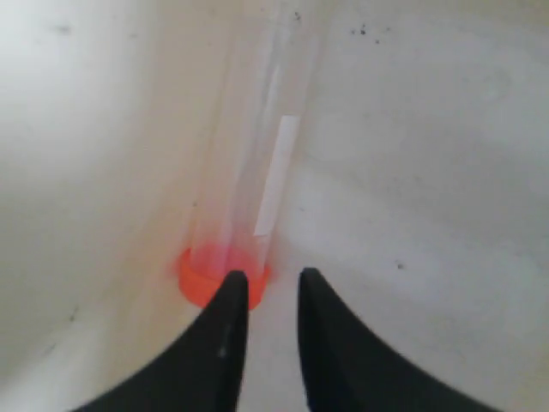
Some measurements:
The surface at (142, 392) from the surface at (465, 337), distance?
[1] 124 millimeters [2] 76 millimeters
1
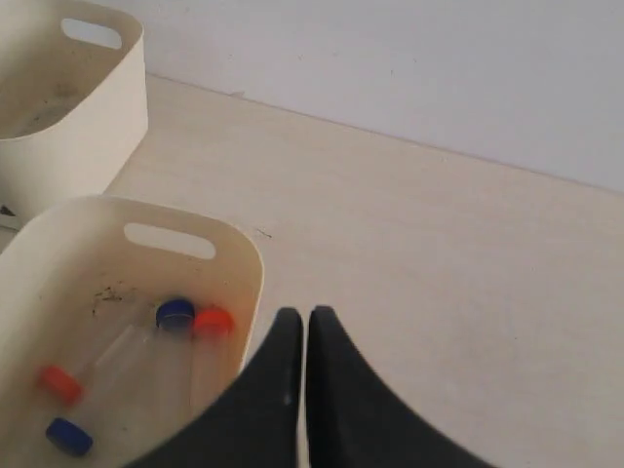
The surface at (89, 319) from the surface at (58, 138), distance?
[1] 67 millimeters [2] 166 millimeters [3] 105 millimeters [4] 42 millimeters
2
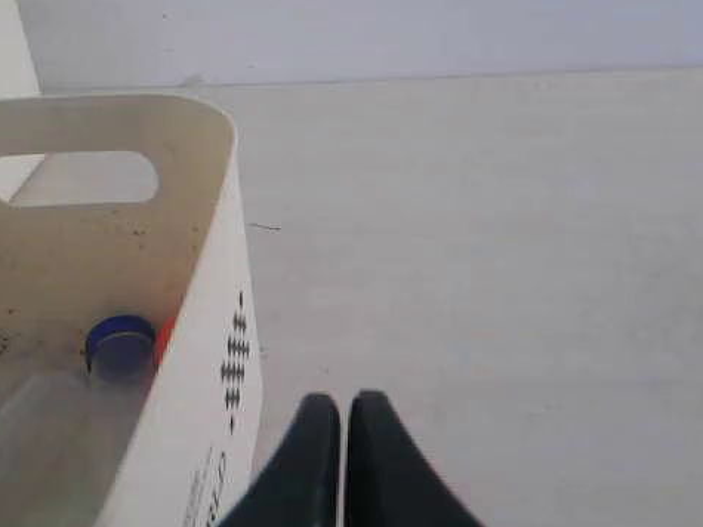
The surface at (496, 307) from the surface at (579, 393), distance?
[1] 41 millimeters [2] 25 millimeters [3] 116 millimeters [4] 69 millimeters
4
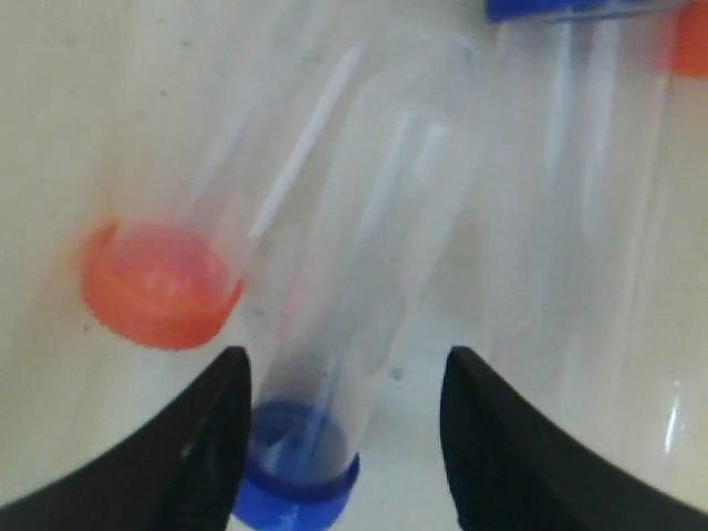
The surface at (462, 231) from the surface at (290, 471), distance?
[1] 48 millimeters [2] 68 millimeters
2
